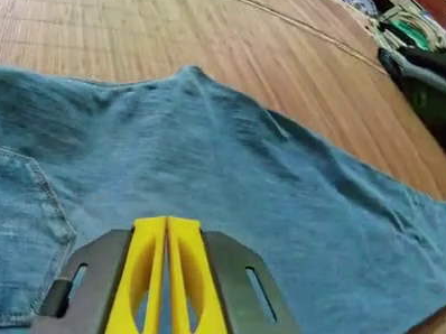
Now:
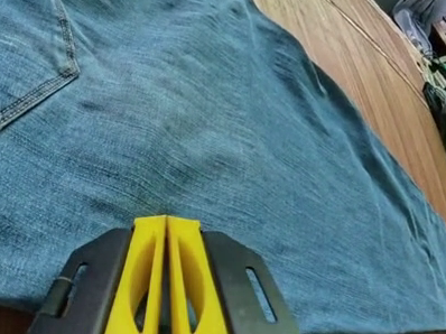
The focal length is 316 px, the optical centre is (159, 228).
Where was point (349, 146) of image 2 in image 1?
[321, 179]
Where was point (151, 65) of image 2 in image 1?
[133, 200]
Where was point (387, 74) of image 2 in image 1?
[340, 63]
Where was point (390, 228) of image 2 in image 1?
[375, 240]
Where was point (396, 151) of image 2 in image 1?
[366, 150]
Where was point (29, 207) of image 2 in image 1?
out of view
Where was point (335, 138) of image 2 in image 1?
[307, 179]
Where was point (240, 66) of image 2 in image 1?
[207, 156]
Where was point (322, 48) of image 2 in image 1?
[275, 75]
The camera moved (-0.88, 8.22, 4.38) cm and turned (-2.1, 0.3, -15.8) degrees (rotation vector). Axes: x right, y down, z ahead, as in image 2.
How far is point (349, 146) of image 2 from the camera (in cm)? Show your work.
Same point in image 1: (321, 179)
Lens distortion: too large to triangulate
Depth ~ 33.4 cm
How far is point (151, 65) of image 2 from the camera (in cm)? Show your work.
Same point in image 1: (133, 200)
Lens distortion: too large to triangulate
Depth ~ 21.6 cm
